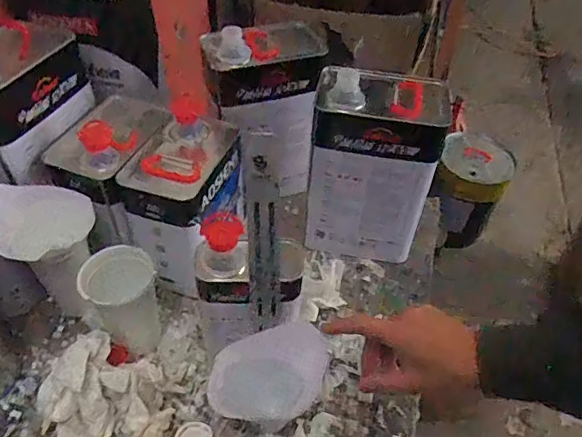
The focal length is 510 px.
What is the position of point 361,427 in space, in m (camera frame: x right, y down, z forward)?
(0.084, 0.250, 0.610)

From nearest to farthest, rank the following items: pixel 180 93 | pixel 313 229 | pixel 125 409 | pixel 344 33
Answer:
pixel 125 409
pixel 313 229
pixel 180 93
pixel 344 33

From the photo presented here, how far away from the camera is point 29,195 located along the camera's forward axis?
0.639 meters

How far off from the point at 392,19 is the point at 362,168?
488 mm

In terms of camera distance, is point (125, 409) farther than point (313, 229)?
No

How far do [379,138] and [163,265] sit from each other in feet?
1.091

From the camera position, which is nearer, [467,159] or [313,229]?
[313,229]

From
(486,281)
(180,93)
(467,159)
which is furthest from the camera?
(486,281)

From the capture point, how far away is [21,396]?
2.062ft

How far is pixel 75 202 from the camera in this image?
2.148ft

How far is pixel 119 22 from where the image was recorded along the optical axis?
0.723m

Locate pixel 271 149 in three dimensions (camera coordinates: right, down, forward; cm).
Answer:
(-3.1, -11.0, 81.2)

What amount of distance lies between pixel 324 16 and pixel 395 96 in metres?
0.461

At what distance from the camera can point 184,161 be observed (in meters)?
0.654

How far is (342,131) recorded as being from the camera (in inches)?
25.16

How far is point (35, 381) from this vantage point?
0.643 meters

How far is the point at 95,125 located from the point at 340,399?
45.9 centimetres

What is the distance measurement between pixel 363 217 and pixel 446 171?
1.035 m

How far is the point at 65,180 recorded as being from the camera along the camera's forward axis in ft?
2.136

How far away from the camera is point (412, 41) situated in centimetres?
107.1

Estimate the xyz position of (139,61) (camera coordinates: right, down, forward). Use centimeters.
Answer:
(-22.4, -23.4, 75.7)

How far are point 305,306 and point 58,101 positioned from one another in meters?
0.420
